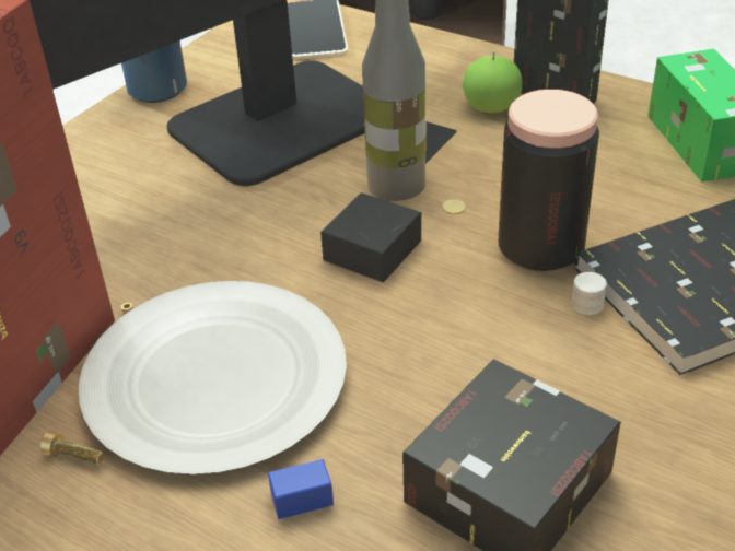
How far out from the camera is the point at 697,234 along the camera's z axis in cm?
94.3

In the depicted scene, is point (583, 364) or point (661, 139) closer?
point (583, 364)

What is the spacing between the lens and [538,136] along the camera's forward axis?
85.0 centimetres

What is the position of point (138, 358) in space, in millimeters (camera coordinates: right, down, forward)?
(-195, 70, 866)

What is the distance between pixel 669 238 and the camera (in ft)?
3.083

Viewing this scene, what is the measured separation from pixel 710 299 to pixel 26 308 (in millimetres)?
560

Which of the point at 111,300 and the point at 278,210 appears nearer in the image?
the point at 111,300

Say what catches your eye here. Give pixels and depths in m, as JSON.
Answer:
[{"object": "book", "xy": [715, 278], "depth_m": 0.896}, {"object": "block", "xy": [301, 489], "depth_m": 0.729}, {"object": "monitor", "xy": [233, 119], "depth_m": 1.148}, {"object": "jar", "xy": [547, 178], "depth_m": 0.870}]

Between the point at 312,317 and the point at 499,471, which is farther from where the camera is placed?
the point at 312,317

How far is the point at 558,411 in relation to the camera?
0.736 metres

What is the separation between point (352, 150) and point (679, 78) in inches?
13.50

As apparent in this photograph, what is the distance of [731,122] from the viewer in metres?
0.997

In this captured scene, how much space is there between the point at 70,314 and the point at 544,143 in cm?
41.7

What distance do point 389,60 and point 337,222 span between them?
0.155 meters

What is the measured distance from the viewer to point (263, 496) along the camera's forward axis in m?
0.758

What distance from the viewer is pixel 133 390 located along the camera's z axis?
838mm

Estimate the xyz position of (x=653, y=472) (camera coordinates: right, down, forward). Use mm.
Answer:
(210, 145, 763)

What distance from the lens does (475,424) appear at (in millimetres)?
729
